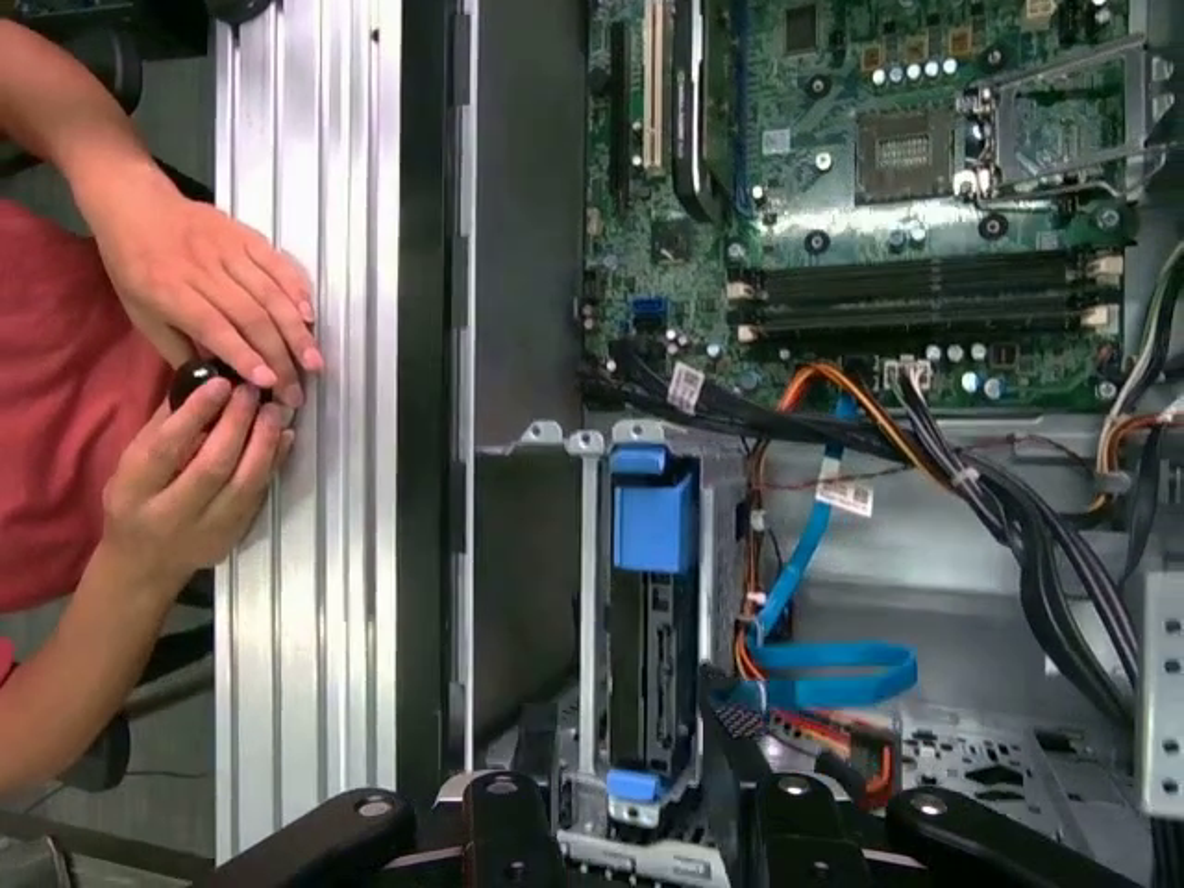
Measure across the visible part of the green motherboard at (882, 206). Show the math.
Real size ≈ 24.8 cm
Edge pixels: (587, 206), (1131, 206)
Size in pixels = 1131 − 587 = 544 px
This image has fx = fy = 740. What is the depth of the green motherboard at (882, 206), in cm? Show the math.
Depth = focal length × real size ÷ size in pixels = 740 × 24.8 ÷ 544 = 33.7 cm
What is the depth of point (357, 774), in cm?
47.8
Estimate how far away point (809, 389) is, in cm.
34.4
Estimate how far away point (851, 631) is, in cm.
36.5
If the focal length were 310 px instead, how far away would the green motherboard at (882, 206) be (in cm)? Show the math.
Depth = focal length × real size ÷ size in pixels = 310 × 24.8 ÷ 544 = 14.1 cm
